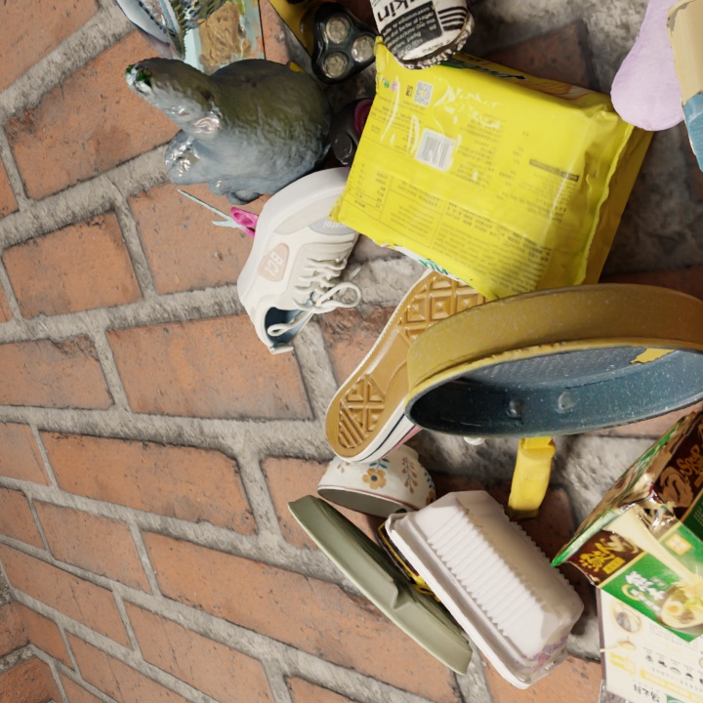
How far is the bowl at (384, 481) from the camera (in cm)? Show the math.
Opposite edges: (319, 494), (430, 474)
True size ≈ 10.7 cm
Size in pixels = √((430 - 319)² + (494 - 474)²) = 113 px
Focal length ≈ 900 px
Depth = focal length × true size / size in pixels = 900 × 10.7 / 113 = 85.2 cm
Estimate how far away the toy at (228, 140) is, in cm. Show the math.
Opposite edges: (130, 88), (322, 90)
True size ≈ 15.9 cm
Size in pixels = √((322 - 130)² + (90 - 88)²) = 192 px
Depth = focal length × true size / size in pixels = 900 × 15.9 / 192 = 74.5 cm
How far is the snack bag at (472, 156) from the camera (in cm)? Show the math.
Opposite edges: (359, 141), (623, 215)
True size ≈ 19.1 cm
Size in pixels = √((623 - 359)² + (215 - 141)²) = 274 px
Depth = focal length × true size / size in pixels = 900 × 19.1 / 274 = 62.7 cm
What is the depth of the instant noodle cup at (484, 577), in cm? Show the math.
Opposite edges: (431, 502), (562, 660)
True size ≈ 17.1 cm
Size in pixels = √((562 - 431)² + (660 - 502)²) = 205 px
Depth = focal length × true size / size in pixels = 900 × 17.1 / 205 = 75.1 cm
